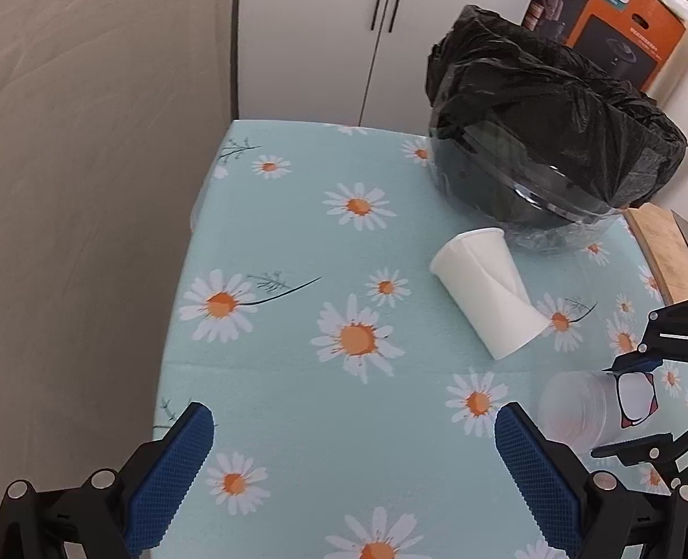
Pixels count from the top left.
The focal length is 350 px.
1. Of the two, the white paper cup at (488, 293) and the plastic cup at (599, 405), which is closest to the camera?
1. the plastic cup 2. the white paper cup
1
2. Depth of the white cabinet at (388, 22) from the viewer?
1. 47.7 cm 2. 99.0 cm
2
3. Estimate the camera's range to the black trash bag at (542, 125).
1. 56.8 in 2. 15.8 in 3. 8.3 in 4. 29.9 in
3
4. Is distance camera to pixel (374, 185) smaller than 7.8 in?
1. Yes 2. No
2
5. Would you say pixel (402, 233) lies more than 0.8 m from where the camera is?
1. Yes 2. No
2
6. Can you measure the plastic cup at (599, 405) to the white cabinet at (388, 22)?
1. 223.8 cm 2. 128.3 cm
2
